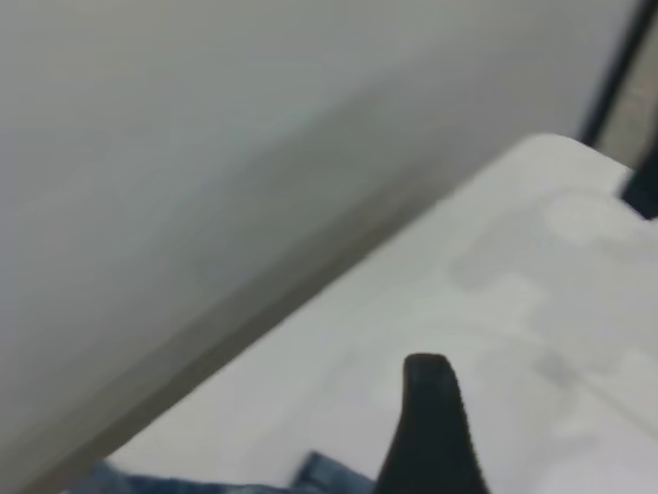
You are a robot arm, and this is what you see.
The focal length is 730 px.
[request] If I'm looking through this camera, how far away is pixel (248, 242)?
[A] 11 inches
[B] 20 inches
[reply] [B] 20 inches
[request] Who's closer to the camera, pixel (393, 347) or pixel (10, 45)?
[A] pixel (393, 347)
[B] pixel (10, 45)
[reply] [B] pixel (10, 45)
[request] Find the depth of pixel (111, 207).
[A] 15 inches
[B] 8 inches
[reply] [A] 15 inches
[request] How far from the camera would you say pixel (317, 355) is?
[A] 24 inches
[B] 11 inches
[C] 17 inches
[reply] [C] 17 inches
